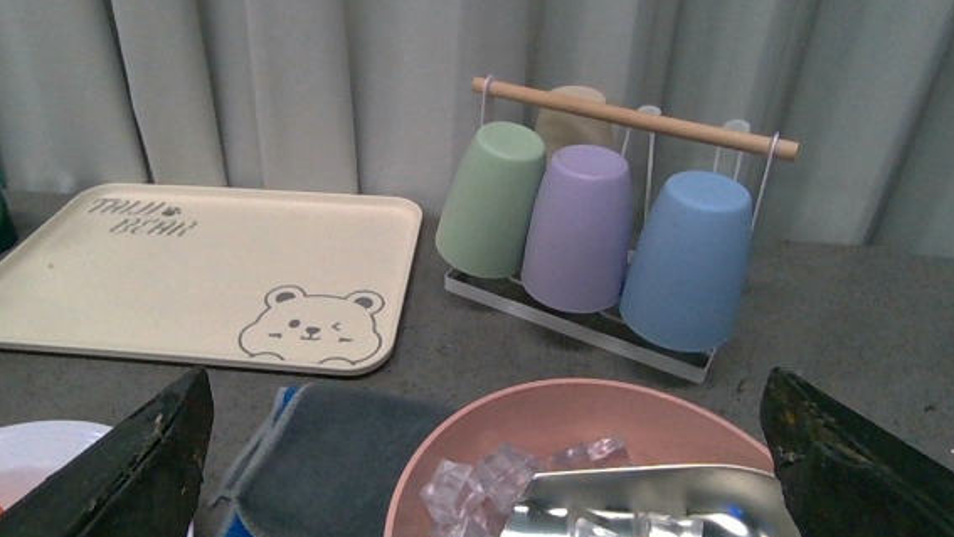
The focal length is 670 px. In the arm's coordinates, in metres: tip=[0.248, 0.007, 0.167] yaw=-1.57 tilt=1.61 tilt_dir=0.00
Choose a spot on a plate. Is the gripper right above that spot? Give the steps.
Plate: at (29, 453)
Spot straight below the gripper: below the image
Offset right in the image: about -0.257 m
Offset up in the image: about 0.224 m
Image right, in the arm's axes = (cos(yaw), sin(yaw)) = (cos(-1.57), sin(-1.57)) = (0.001, -1.000)
Image up, in the arm's axes = (-sin(yaw), cos(yaw)) = (1.000, 0.001)
Move = offset right * image right + offset up * image up = -0.257 * (0.001, -1.000) + 0.224 * (1.000, 0.001) = (0.224, 0.257) m
Goal = tip + move = (0.248, 0.007) + (0.224, 0.257) = (0.472, 0.264) m
Distance to move = sqrt(0.224^2 + 0.257^2) = 0.341 m
Lined up (within 0.02 m)? 0.341 >= 0.02, so no
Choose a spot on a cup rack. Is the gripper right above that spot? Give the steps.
Cup rack: at (636, 120)
Spot straight below the gripper: below the image
Offset right in the image: about 0.150 m
Offset up in the image: about 0.402 m
Image right, in the arm's axes = (cos(yaw), sin(yaw)) = (cos(-1.57), sin(-1.57)) = (0.001, -1.000)
Image up, in the arm's axes = (-sin(yaw), cos(yaw)) = (1.000, 0.001)
Move = offset right * image right + offset up * image up = 0.150 * (0.001, -1.000) + 0.402 * (1.000, 0.001) = (0.402, -0.150) m
Goal = tip + move = (0.248, 0.007) + (0.402, -0.150) = (0.650, -0.143) m
Distance to move = sqrt(0.402^2 + (-0.150)^2) = 0.429 m
Lined up (within 0.02 m)? 0.429 >= 0.02, so no
